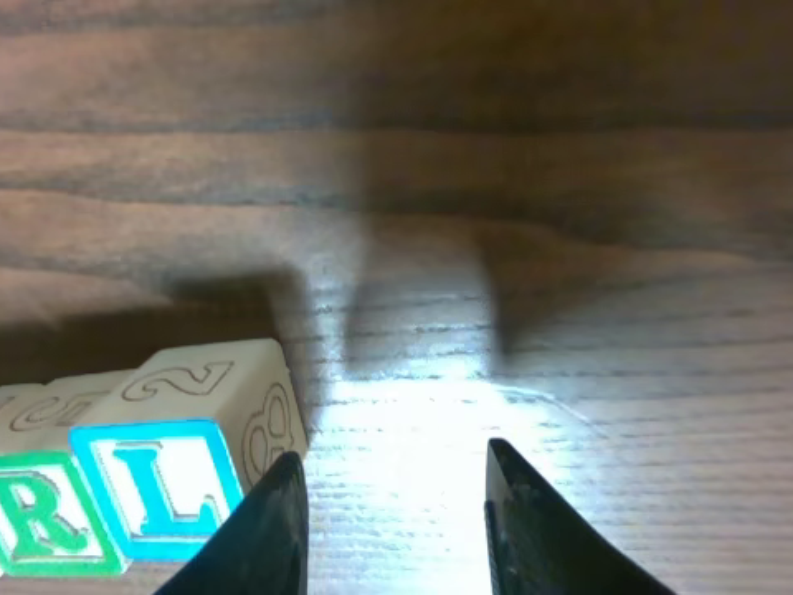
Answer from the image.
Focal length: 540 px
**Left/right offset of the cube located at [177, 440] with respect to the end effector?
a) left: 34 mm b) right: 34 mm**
a

